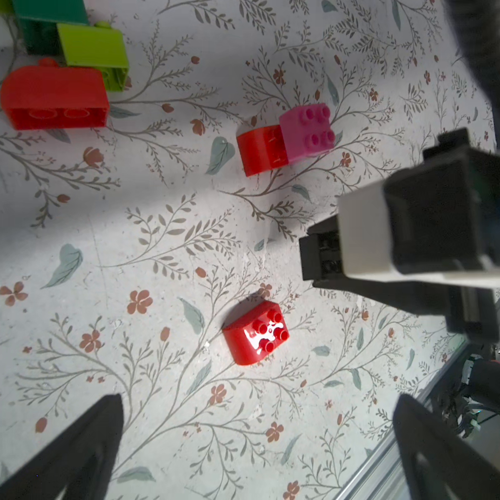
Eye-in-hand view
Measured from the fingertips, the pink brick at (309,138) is 163 mm away.
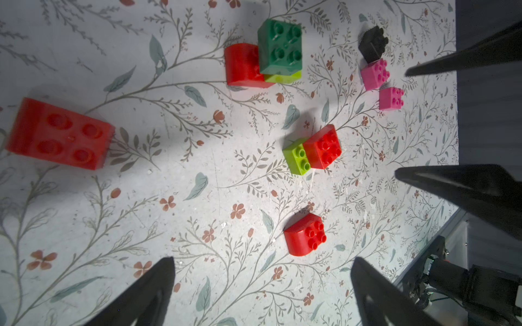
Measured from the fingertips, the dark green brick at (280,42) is 148 mm away.
